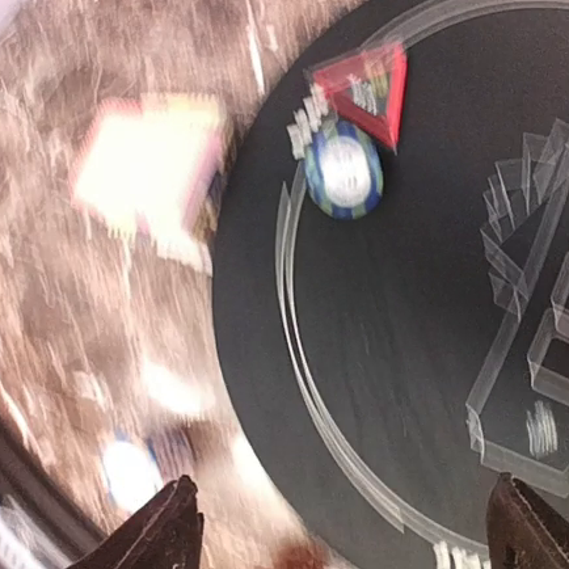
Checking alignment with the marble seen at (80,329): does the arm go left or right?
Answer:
left
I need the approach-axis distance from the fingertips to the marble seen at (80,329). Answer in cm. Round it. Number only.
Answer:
17
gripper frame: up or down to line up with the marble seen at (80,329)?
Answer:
down
